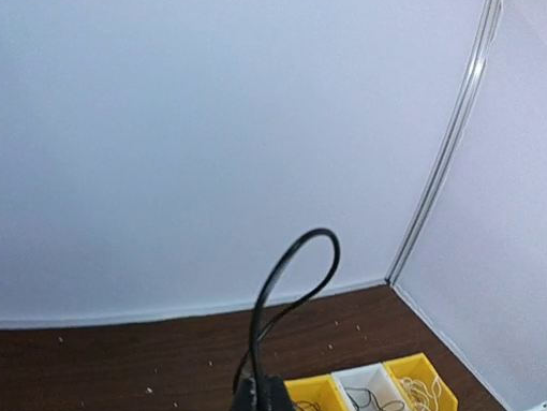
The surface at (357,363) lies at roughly 75.3 cm from the camera.
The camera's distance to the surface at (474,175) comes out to 85.8 cm.
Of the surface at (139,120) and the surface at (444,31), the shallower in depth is the surface at (139,120).
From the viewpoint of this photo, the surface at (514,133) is 74.6 cm away.
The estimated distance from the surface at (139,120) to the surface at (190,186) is 15.9 cm.
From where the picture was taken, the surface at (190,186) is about 65.4 cm away.
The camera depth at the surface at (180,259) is 72.1 cm.
